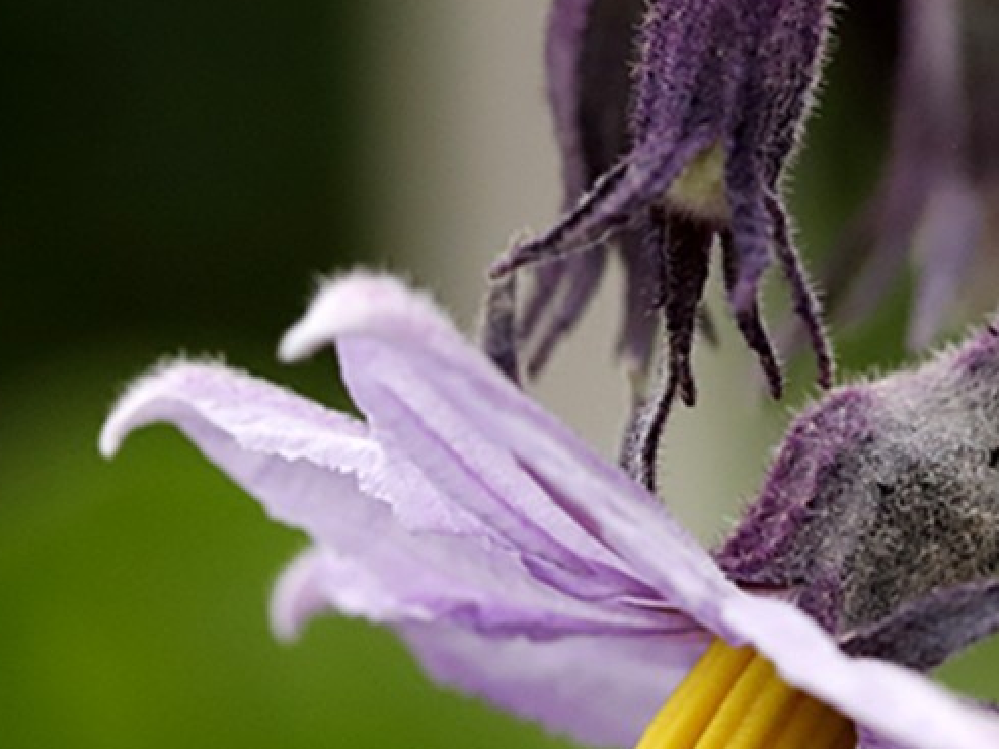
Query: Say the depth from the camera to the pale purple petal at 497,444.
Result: Approx. 12.9cm
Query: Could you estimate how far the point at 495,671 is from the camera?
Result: Approx. 15.6cm
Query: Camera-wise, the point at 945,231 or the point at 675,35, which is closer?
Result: The point at 675,35
